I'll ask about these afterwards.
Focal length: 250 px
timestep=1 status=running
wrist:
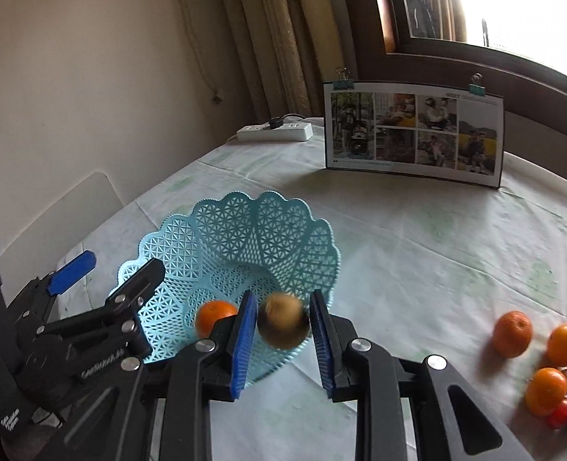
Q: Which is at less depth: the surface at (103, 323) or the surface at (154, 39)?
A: the surface at (103, 323)
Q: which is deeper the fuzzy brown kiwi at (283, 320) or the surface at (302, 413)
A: the surface at (302, 413)
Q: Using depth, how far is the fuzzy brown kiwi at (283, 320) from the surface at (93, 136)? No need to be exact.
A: ~82cm
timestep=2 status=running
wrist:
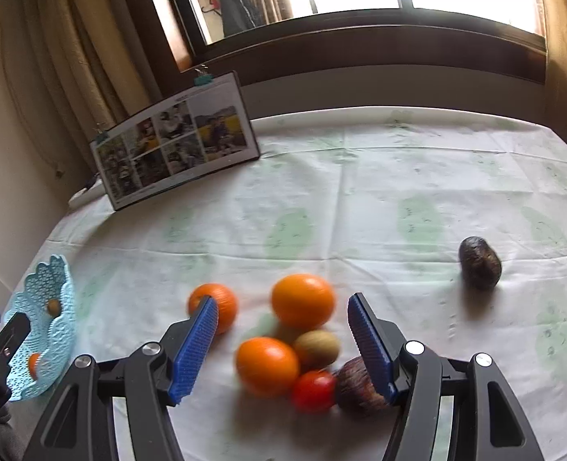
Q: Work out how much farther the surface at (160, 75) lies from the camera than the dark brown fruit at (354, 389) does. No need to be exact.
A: ~57cm
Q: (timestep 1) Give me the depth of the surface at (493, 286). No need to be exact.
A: ~18cm
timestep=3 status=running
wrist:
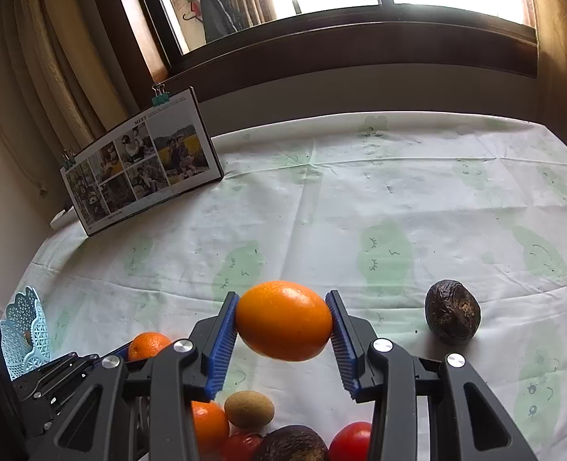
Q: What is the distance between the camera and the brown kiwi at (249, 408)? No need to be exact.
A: ~11cm
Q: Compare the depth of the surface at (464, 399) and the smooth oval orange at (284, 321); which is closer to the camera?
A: the surface at (464, 399)
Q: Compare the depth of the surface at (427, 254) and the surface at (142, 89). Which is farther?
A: the surface at (142, 89)
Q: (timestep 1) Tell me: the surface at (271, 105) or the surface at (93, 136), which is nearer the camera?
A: the surface at (93, 136)
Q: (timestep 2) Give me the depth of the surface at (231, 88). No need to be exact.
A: ~33cm
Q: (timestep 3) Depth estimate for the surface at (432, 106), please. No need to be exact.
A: ~51cm
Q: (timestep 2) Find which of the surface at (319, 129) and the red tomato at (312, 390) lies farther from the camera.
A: the surface at (319, 129)
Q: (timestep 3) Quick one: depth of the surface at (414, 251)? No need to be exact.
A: ~18cm
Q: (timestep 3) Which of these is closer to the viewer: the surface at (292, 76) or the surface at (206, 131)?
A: the surface at (206, 131)
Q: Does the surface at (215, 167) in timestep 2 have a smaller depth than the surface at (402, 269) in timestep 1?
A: nope
